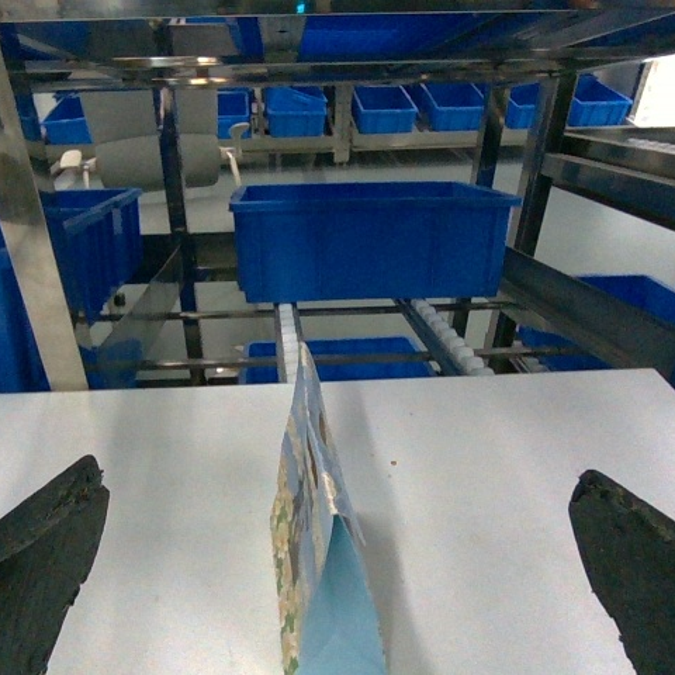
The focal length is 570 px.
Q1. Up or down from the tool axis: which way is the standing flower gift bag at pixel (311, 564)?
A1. Down.

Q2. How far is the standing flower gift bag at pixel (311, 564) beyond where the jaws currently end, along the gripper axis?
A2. 10.6 cm.

